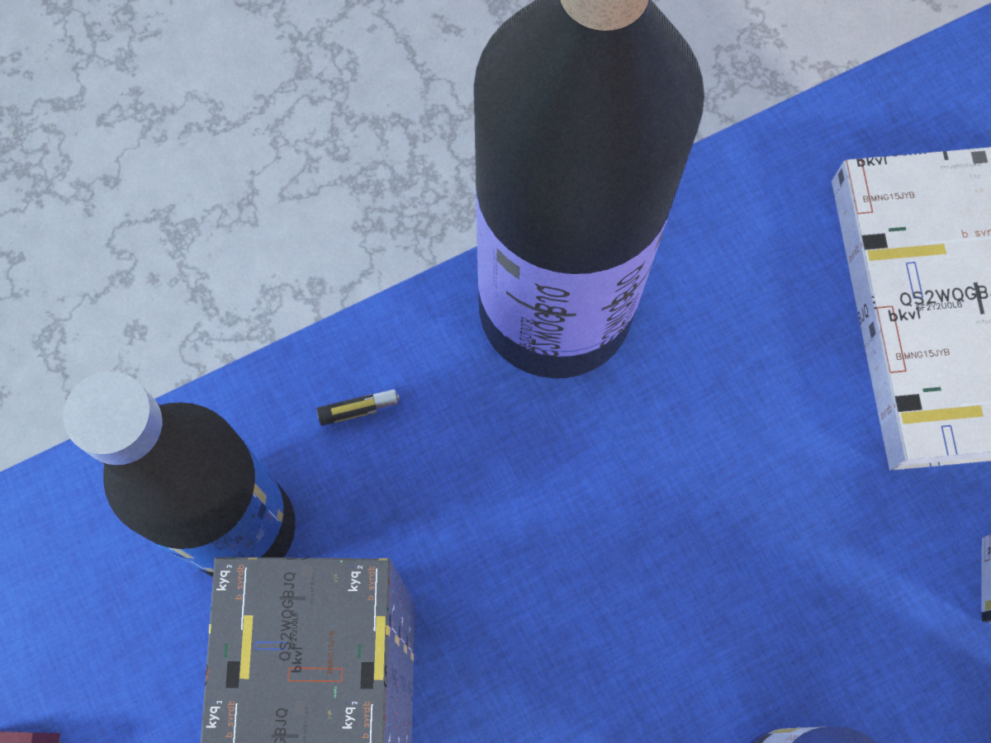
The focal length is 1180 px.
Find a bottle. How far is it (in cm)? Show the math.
Pixel: (179, 474)
Edges: (142, 535), (214, 412)
Size in pixels = sqrt((214 - 142)^2 + (535 - 412)^2) = 143 px
Real size ≈ 5.8 cm
Depth = focal length * real size / size in pixels = 1180 * 5.8 / 143 = 47.9 cm
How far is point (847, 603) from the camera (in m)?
0.624
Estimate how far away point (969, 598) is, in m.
0.625
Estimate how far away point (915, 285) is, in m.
0.649
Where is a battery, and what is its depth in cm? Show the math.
Pixel: (357, 407)
Edges: (318, 416), (399, 397)
Size in pixels = sqrt((399 - 318)^2 + (416 - 397)^2) = 83 px
Real size ≈ 4.5 cm
Depth = focal length * real size / size in pixels = 1180 * 4.5 / 83 = 64.0 cm
